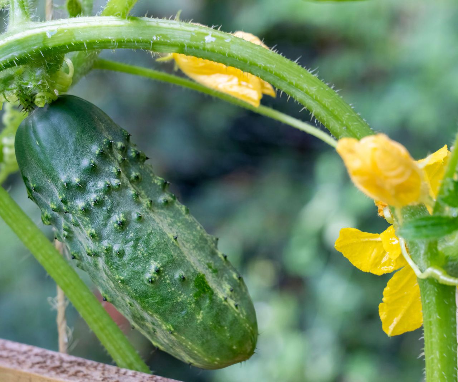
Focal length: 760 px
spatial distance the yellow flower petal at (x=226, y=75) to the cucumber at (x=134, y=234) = 6.6 cm.
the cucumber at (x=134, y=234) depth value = 22.2 cm.
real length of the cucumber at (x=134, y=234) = 9.7 cm.
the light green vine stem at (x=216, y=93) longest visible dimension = 8.6 cm.
